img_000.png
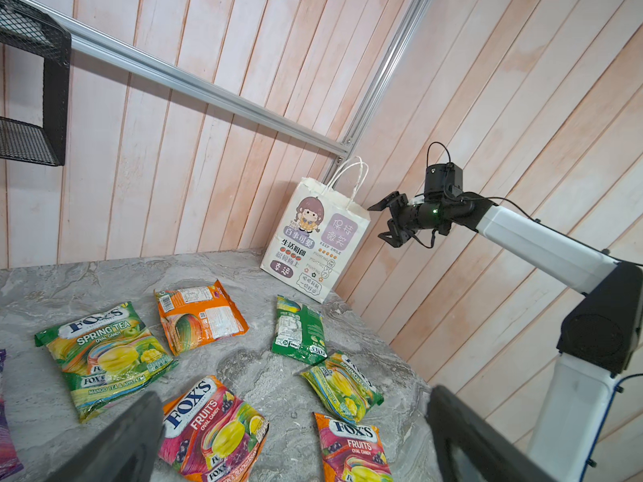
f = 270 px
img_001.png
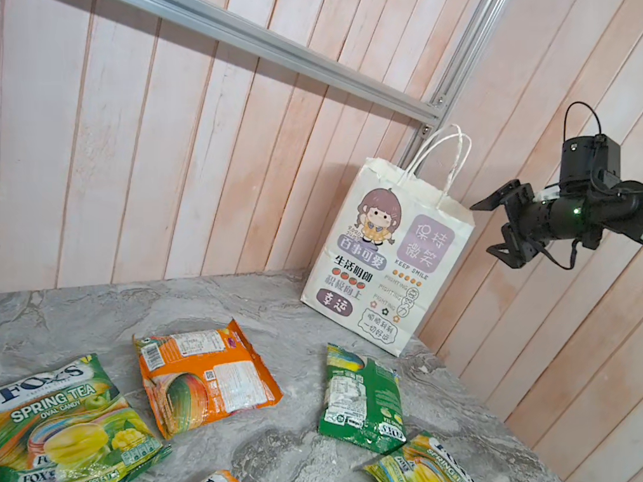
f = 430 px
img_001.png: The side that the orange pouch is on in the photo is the left.
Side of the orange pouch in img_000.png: left.
